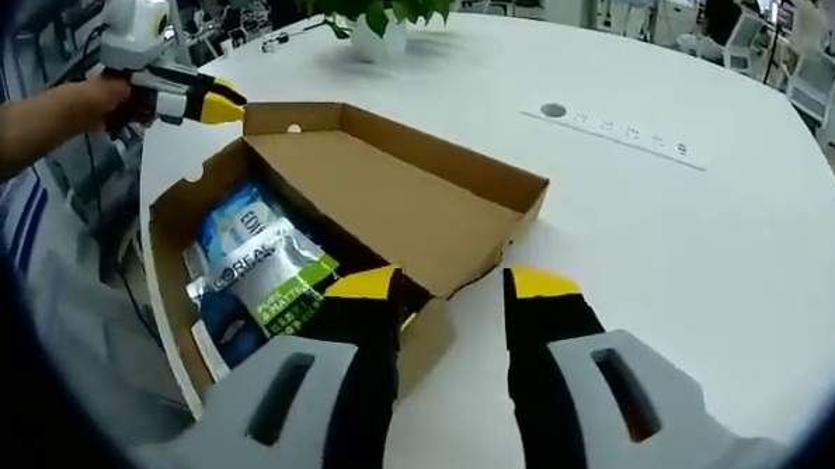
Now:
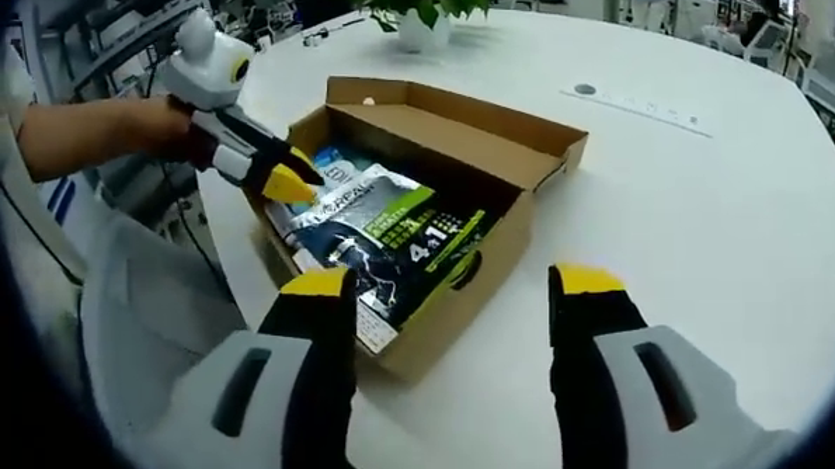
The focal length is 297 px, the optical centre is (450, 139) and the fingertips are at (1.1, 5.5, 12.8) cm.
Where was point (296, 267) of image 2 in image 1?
[194, 340]
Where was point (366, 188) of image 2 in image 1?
[268, 251]
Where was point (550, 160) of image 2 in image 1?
[499, 217]
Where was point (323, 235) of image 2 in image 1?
[219, 307]
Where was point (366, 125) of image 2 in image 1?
[275, 173]
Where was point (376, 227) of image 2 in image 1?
[266, 309]
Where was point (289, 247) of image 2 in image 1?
[193, 313]
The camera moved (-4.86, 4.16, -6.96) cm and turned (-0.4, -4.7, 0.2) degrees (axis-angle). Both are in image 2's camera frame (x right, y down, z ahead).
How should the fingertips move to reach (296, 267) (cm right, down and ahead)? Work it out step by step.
Same point in image 1: (194, 340)
Lens distortion: too large to triangulate
Depth by eye ~ 19.5 cm
Right of the camera ~ -12.1 cm
Down from the camera ~ 10.1 cm
Offset = (right, down, depth) - fingertips = (-12.1, 10.1, 19.5) - (1.1, 5.5, 12.8) = (-13.2, 4.6, 6.7) cm
Between the fingers? no
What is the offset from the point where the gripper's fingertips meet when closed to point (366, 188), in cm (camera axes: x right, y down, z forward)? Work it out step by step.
Same point in image 1: (268, 251)
Lens distortion: too large to triangulate
Depth by eye ~ 27.4 cm
Right of the camera ~ -8.0 cm
Down from the camera ~ 4.7 cm
Offset = (right, down, depth) - fingertips = (-8.0, 4.7, 27.4) - (1.1, 5.5, 12.8) = (-9.1, -0.8, 14.6) cm
Between the fingers? no
